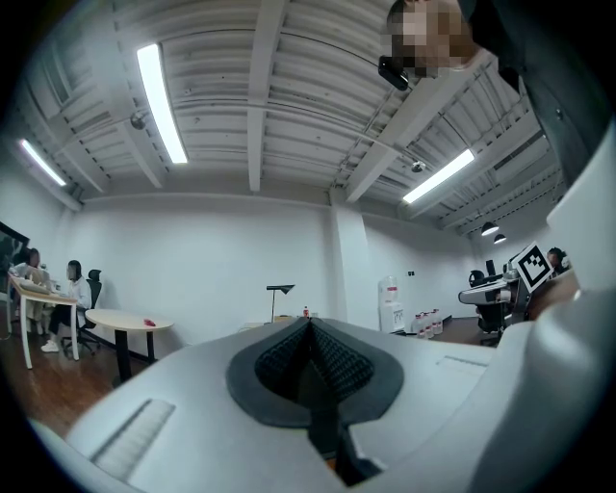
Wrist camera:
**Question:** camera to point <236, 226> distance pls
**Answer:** approx. 2.03 meters

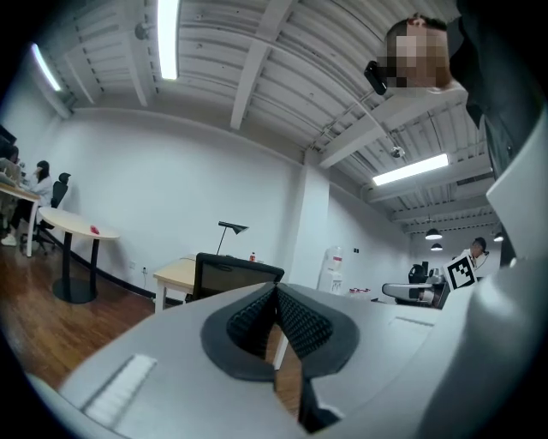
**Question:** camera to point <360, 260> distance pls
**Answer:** approx. 2.72 meters

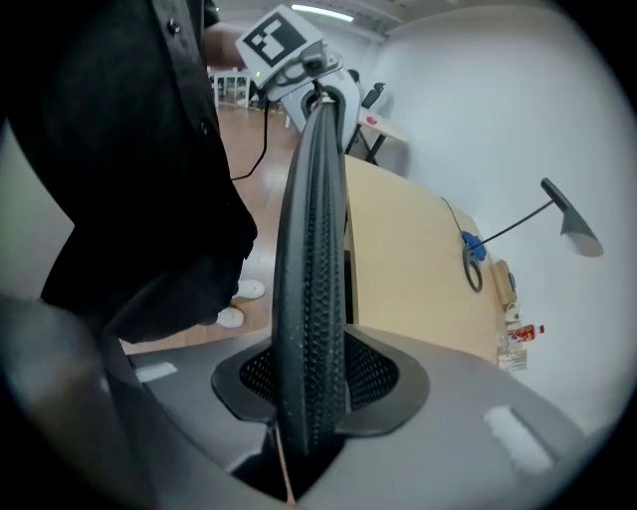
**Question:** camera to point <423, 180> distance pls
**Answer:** approx. 1.25 meters

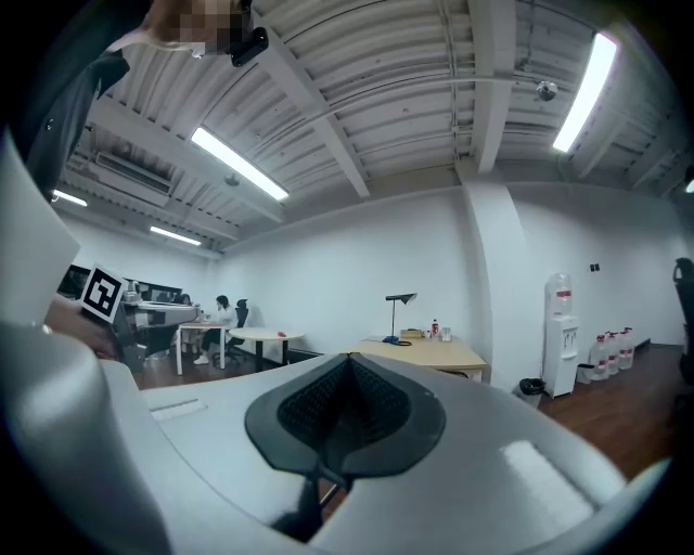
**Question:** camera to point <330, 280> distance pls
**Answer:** approx. 2.41 meters

